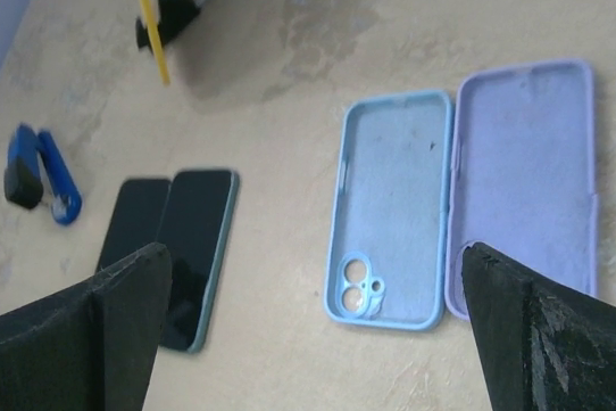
How far must the end effector move forward until its tips are level with the purple case at (x=522, y=186) in mm? Format: JSON
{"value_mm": 99}
How far forward must the end effector still travel before its fingertips come level with the black phone at (x=197, y=216) in mm? Format: JSON
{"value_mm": 159}
Ignoring left-right and up-down, how far ahead of the fingers along the gripper's axis is the light blue case at (x=391, y=203) in mm? Format: JSON
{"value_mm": 116}
